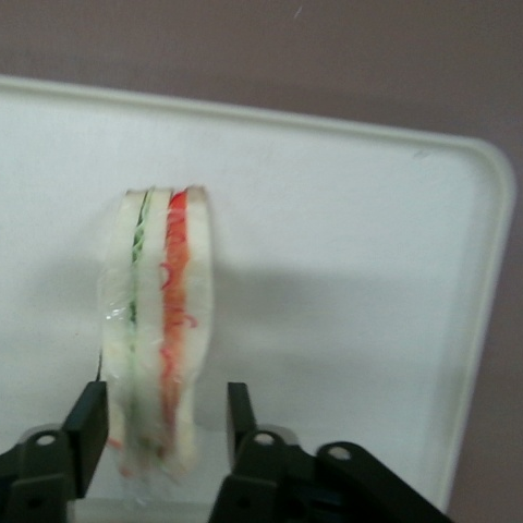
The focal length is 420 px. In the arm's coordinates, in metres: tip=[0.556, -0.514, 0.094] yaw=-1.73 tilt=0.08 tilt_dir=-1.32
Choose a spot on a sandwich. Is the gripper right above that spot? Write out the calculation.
Sandwich: pixel (156, 349)
Spot straight below the gripper: (168, 371)
Gap right in the image ≈ -0.006 m
Gap up in the image ≈ 0.010 m
Image right, in the arm's axes = (cos(yaw), sin(yaw)) = (cos(-1.73), sin(-1.73)) = (-0.159, -0.987)
Image up, in the arm's axes = (-sin(yaw), cos(yaw)) = (0.987, -0.159)
Move = gap right * image right + gap up * image up = -0.006 * (-0.159, -0.987) + 0.010 * (0.987, -0.159) = (0.011, 0.004) m
Target = tip + move = (0.556, -0.514) + (0.011, 0.004) = (0.567, -0.510) m
Distance to move = sqrt(0.011^2 + 0.004^2) = 0.012 m
Lined up (within 0.02 m)? 0.012 < 0.02, so yes
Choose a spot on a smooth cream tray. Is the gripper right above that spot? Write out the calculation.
Smooth cream tray: pixel (372, 274)
Spot straight below the gripper: (168, 371)
Gap right in the image ≈ 0.124 m
Gap up in the image ≈ 0.034 m
Image right, in the arm's axes = (cos(yaw), sin(yaw)) = (cos(-1.73), sin(-1.73)) = (-0.159, -0.987)
Image up, in the arm's axes = (-sin(yaw), cos(yaw)) = (0.987, -0.159)
Move = gap right * image right + gap up * image up = 0.124 * (-0.159, -0.987) + 0.034 * (0.987, -0.159) = (0.014, -0.128) m
Target = tip + move = (0.556, -0.514) + (0.014, -0.128) = (0.570, -0.642) m
Distance to move = sqrt(0.014^2 + (-0.128)^2) = 0.129 m
Lined up (within 0.02 m)? 0.129 >= 0.02, so no
